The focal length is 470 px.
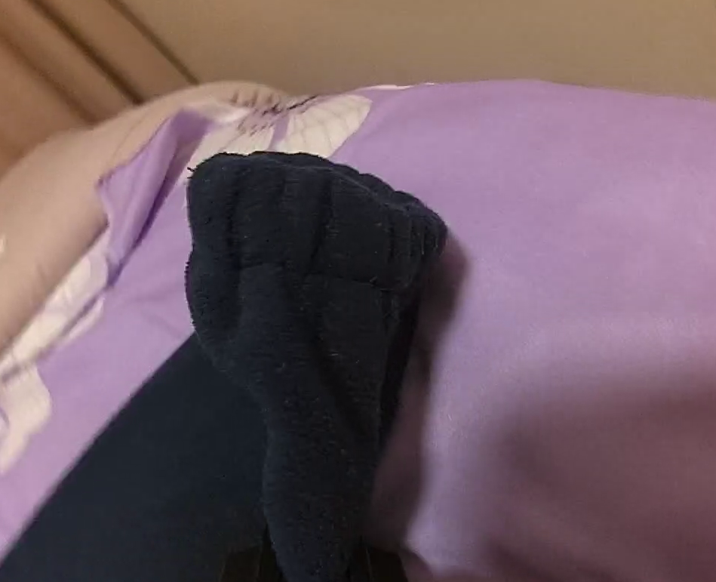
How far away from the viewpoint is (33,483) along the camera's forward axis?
21.0 centimetres

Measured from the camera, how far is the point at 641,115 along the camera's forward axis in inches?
5.84

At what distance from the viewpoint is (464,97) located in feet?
0.692

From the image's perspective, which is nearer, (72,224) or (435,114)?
(435,114)

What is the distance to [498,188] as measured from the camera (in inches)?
6.23

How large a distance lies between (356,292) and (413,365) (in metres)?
0.033

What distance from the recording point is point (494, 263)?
0.138m

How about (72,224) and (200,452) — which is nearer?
(200,452)

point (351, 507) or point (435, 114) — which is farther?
point (435, 114)

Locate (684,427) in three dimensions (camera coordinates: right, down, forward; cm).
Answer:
(7.4, 2.5, 8.2)

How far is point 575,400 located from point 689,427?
0.096 ft

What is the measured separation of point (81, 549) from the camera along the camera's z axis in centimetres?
14.1

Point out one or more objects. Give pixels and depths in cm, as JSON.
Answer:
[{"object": "garment", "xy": [311, 299], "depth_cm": 10.0}]

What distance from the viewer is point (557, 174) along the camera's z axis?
5.85 inches

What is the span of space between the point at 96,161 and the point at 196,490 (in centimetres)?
41.1

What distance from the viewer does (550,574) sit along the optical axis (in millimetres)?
79

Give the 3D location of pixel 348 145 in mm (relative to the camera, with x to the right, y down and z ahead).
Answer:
(-3, -75, 230)

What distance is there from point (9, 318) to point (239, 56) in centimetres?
83.3
